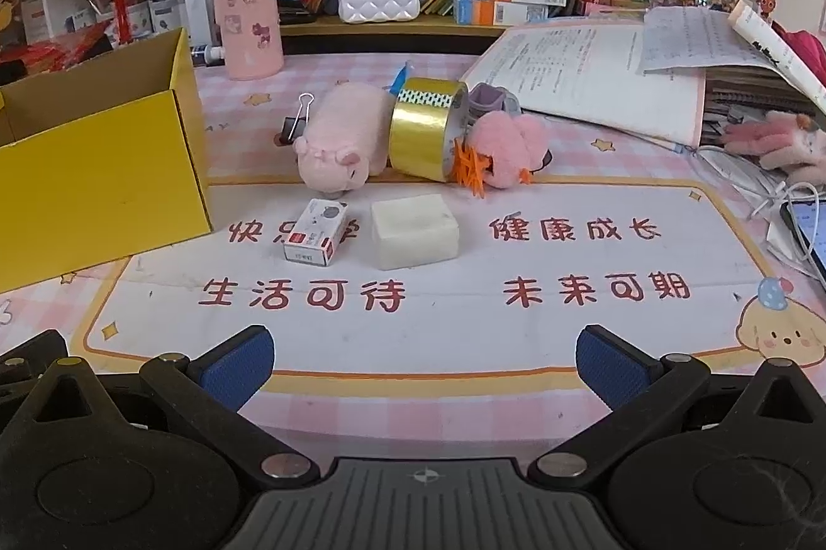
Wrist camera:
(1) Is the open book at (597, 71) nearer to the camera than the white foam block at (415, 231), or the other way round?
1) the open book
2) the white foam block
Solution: 2
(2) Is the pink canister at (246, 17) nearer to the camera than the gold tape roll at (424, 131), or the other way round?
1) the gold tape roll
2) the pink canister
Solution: 1
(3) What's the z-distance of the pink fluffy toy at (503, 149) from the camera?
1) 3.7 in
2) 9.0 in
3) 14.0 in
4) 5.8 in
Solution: 3
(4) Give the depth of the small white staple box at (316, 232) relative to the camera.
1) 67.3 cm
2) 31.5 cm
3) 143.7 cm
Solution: 2
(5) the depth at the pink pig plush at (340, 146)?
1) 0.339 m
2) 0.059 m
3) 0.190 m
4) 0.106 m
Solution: 1
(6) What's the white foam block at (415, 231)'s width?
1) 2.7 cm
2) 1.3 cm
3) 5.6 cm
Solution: 3
